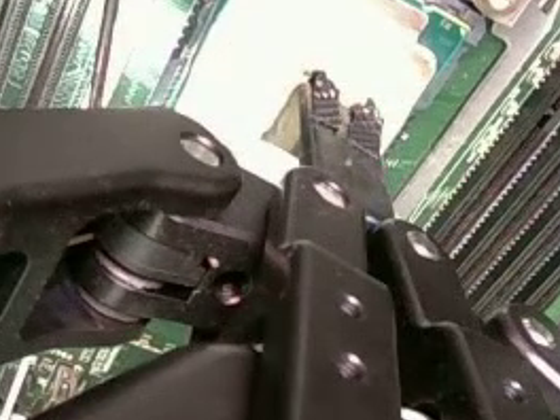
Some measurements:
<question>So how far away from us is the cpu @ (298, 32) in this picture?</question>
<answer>about 16.3 centimetres</answer>
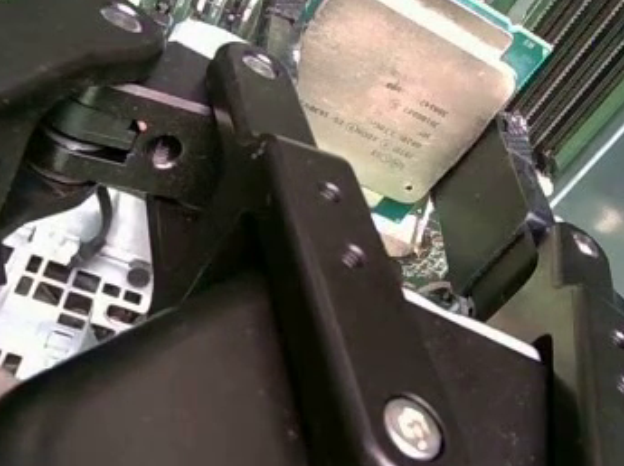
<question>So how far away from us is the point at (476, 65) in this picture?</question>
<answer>about 14.2 centimetres</answer>
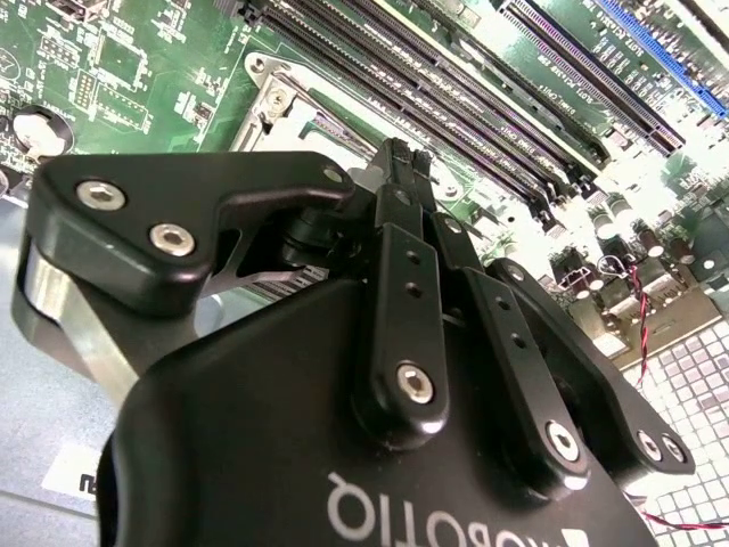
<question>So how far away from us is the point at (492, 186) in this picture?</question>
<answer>about 19.5 centimetres</answer>
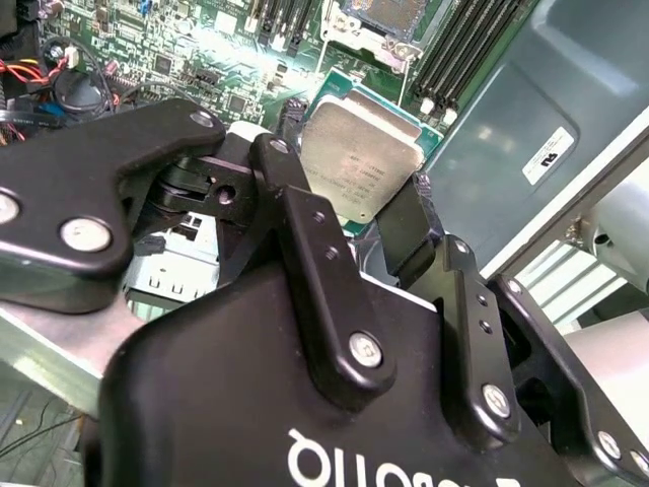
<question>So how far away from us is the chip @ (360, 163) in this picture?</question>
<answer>about 15.0 centimetres</answer>
